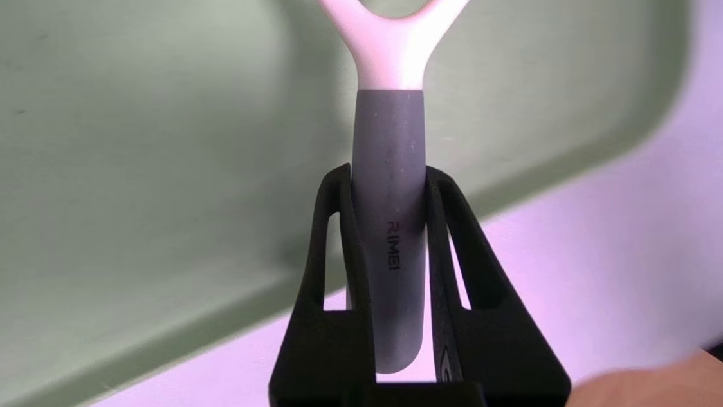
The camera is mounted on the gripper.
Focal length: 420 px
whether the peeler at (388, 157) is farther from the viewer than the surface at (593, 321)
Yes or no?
No.
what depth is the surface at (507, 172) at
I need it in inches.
Roughly 7.0 inches from the viewpoint.
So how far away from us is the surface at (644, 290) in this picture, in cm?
The depth is 23.1 centimetres.
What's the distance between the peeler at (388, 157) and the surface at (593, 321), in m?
roughly 0.184 metres
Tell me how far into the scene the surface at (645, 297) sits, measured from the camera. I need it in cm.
Roughly 23.4 centimetres.
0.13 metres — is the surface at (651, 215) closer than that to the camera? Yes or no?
No.
